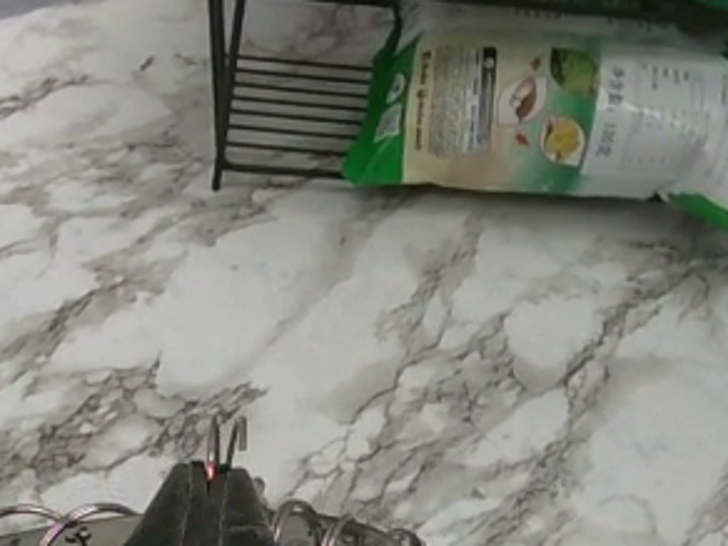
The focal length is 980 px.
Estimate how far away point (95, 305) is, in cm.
52.0
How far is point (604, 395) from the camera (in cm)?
53.0
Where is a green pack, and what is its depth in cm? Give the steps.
Location: (487, 103)
Endpoints: (576, 194), (600, 21)
Size in the image = sqrt((600 - 576)**2 + (194 - 21)**2) = 175 px
True size ~ 9.4 cm
Distance = focal length * true size / size in the image = 980 * 9.4 / 175 = 52.6 cm
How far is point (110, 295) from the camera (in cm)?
52.5
